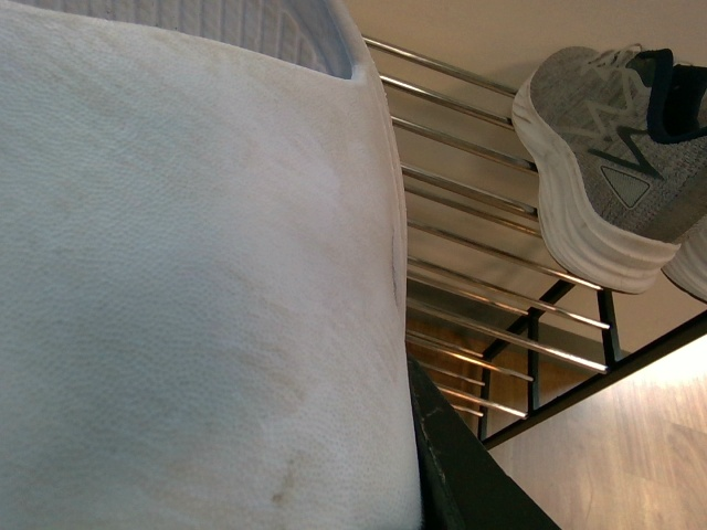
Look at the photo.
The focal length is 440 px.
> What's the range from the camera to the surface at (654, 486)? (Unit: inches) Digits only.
31.1
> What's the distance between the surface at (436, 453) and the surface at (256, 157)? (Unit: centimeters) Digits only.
5.2
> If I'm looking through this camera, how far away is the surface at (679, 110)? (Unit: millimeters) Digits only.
259
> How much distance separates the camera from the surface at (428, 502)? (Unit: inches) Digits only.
2.5
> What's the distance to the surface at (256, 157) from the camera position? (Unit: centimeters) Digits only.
6.5
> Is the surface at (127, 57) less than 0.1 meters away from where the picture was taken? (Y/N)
Y
